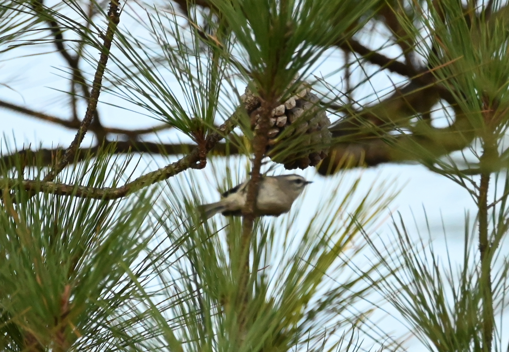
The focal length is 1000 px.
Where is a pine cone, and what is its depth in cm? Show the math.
Pixel: (295, 129)
Edges: (247, 87), (319, 162)
Apparent size = sqrt((319 - 247)^2 + (162 - 87)^2) = 104 px
True size ≈ 8.7 cm
Depth = focal length * true size / apparent size = 1000 * 8.7 / 104 = 83.7 cm
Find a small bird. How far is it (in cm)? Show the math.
Pixel: (266, 198)
Edges: (201, 210), (311, 182)
Apparent size = sqrt((311 - 201)^2 + (210 - 182)^2) = 114 px
True size ≈ 9.9 cm
Depth = focal length * true size / apparent size = 1000 * 9.9 / 114 = 86.8 cm
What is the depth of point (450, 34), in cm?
83.3
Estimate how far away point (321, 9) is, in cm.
71.6
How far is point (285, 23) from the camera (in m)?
0.710
